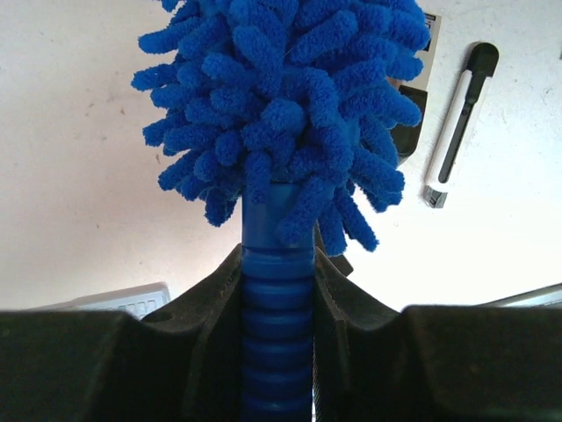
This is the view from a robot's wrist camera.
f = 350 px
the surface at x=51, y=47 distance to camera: 367 mm
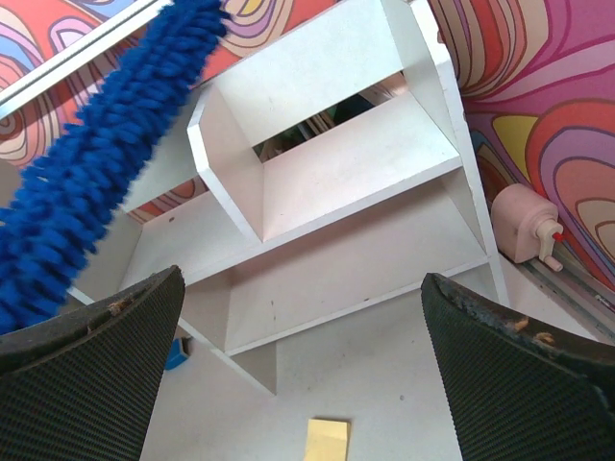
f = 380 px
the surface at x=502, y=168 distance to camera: 533 mm
